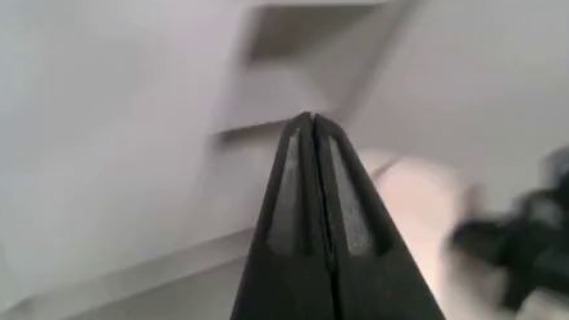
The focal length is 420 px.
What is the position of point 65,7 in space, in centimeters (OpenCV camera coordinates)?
(-10.2, -7.2, 19.0)

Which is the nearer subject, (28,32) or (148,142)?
(28,32)

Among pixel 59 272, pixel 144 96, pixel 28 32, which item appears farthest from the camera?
pixel 59 272

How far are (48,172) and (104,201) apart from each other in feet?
0.167

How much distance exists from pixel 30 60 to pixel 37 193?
0.094 meters

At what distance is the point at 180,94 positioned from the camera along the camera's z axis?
264mm

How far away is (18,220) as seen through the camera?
0.846 feet

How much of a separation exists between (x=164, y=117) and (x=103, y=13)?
0.269 feet

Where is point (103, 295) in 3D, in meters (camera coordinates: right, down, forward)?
(-0.159, 0.118, 0.366)

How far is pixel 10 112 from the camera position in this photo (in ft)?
0.685

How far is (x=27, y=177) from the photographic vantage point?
24.1cm

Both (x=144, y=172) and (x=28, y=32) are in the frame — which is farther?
(x=144, y=172)

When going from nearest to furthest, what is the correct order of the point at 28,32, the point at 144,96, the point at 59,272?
the point at 28,32 < the point at 144,96 < the point at 59,272

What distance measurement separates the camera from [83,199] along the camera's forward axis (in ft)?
0.908

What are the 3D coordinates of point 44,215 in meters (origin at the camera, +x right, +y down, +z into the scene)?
(-0.155, 0.036, 0.268)

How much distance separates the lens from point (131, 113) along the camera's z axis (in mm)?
253

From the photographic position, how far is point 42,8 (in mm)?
185

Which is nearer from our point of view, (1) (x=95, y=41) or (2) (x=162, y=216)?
(1) (x=95, y=41)

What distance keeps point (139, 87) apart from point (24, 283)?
6.93 inches

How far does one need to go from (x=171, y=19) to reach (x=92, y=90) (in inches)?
2.27

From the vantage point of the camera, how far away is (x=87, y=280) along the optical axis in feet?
1.116

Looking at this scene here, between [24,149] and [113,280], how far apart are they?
0.172m

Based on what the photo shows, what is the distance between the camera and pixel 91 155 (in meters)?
0.257
